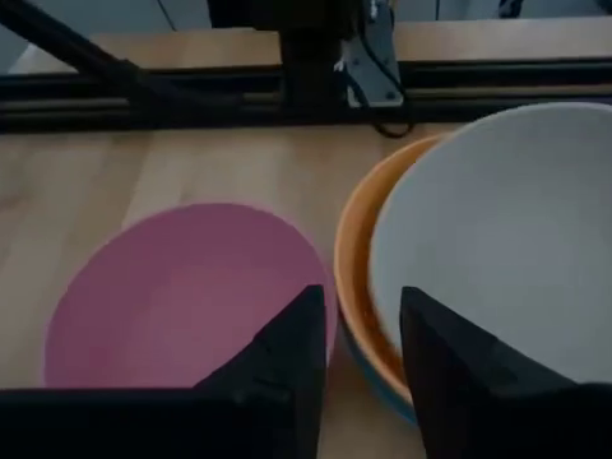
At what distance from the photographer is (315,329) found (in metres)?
0.080

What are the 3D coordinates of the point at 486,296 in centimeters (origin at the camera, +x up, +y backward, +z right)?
(-3.1, -19.1, 8.4)

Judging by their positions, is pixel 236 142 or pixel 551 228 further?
pixel 236 142

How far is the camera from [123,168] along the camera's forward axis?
0.387m

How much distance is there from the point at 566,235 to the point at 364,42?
27.4cm

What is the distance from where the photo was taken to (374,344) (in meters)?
0.183

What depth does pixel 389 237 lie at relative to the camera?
0.655 feet

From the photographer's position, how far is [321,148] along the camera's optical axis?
387 millimetres

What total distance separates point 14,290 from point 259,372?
332 mm

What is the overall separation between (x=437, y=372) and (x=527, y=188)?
16.5 centimetres

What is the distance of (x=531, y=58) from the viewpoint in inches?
17.64

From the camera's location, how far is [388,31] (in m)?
0.426

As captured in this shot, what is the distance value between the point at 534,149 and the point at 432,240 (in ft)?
0.220

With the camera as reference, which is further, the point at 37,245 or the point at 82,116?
the point at 82,116

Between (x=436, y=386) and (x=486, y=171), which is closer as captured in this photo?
(x=436, y=386)

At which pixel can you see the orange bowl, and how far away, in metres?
(353, 287), 0.202 metres

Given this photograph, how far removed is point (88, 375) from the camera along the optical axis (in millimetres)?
224

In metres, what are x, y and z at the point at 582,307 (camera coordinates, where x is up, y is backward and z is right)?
(-0.035, -0.181, 0.123)
